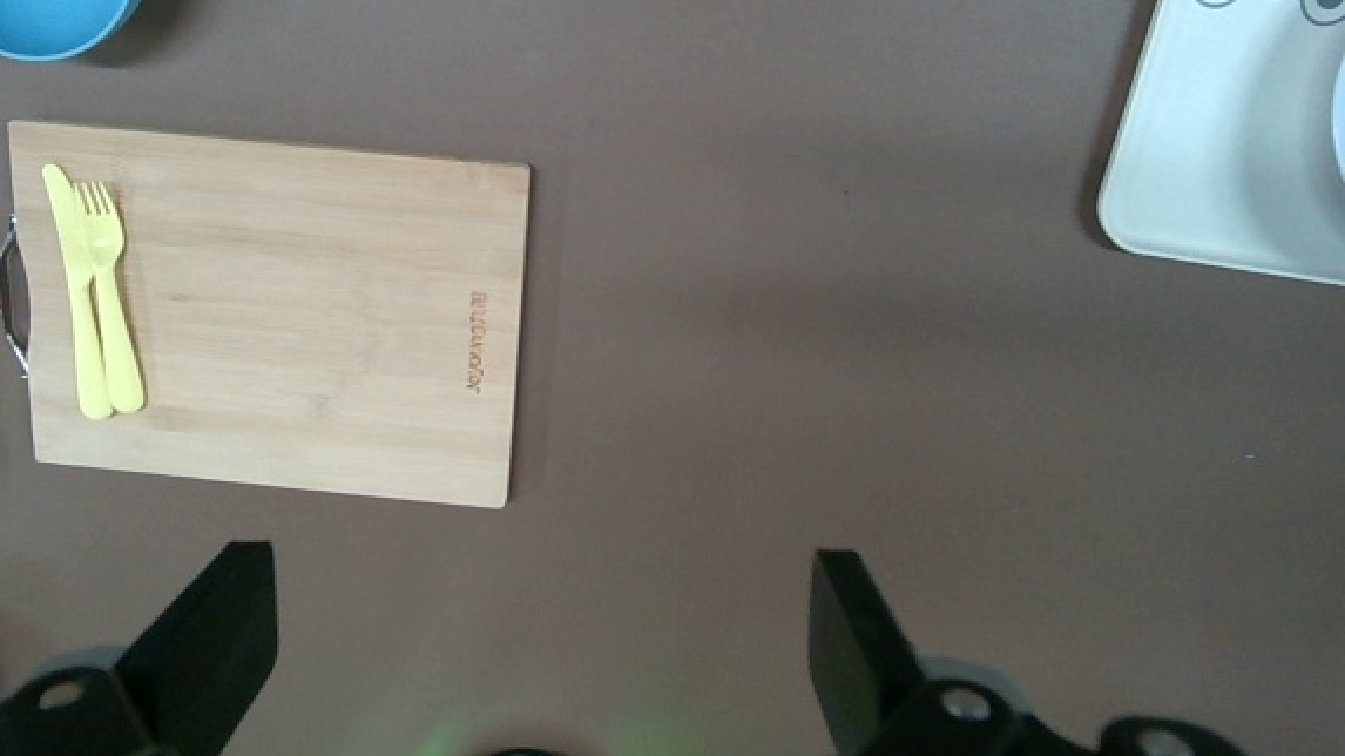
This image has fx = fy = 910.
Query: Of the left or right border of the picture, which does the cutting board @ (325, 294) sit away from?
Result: right
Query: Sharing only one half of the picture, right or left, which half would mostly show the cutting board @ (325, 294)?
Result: left
